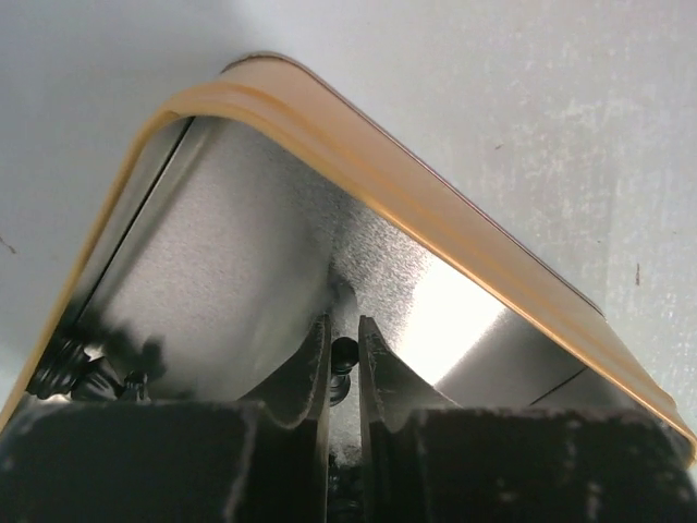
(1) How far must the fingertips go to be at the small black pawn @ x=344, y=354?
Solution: 15 mm in a straight line.
